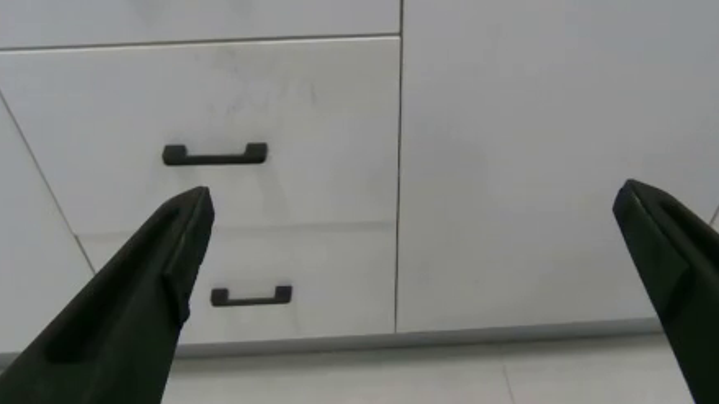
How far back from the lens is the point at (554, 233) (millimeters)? 642 mm
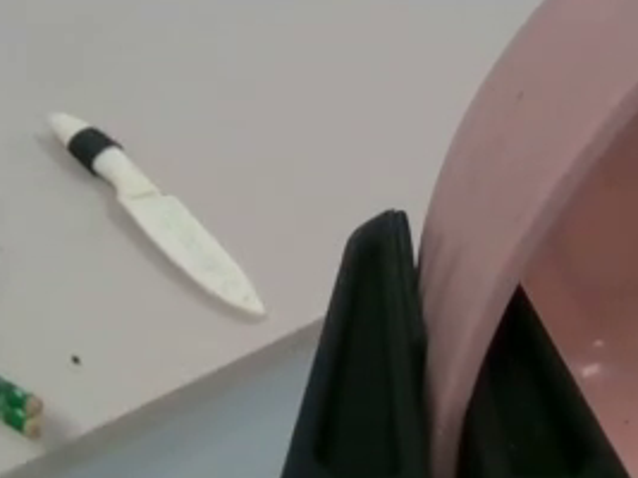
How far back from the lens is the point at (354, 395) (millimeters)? 82 mm
